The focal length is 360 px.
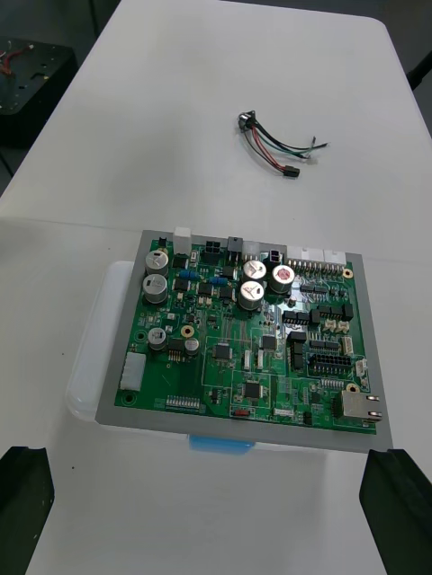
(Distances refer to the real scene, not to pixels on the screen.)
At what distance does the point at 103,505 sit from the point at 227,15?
1.124m

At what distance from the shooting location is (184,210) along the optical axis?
1.708 feet

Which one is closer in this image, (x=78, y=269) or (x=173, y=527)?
(x=173, y=527)

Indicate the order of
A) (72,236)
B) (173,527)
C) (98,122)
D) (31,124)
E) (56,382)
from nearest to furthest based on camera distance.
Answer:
(173,527), (56,382), (72,236), (98,122), (31,124)

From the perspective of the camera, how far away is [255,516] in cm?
32.4

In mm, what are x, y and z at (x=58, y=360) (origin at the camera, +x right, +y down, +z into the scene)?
(-165, 78, 382)

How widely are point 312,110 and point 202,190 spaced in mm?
334

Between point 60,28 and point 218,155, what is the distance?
265.7 cm

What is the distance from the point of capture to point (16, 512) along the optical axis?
7.7 cm

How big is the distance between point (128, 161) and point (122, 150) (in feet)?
0.103

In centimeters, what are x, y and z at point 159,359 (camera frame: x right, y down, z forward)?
(-3.6, 5.0, 24.7)

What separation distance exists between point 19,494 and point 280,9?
1.256 m

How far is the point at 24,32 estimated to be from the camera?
2380mm

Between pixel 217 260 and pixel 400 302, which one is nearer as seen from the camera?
pixel 217 260

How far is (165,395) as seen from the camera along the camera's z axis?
9.22 inches

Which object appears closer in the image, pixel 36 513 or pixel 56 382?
pixel 36 513

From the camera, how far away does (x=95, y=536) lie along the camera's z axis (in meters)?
0.307

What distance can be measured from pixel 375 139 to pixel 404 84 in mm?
249

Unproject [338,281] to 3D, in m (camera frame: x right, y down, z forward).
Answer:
(0.105, -0.006, 0.291)

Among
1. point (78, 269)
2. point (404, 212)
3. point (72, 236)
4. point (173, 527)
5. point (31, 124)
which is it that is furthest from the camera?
point (31, 124)

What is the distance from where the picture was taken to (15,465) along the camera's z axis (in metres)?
0.083

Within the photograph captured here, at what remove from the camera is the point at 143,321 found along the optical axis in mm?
262

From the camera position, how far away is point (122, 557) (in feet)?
0.988
